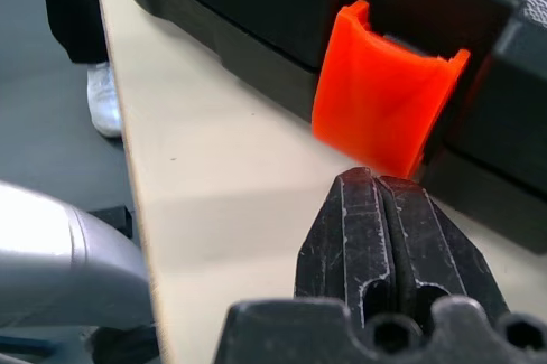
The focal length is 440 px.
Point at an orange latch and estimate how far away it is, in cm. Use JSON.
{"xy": [383, 108], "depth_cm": 9.9}
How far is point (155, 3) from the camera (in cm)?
15.1
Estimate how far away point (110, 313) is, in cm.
39.3
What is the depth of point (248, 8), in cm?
11.7
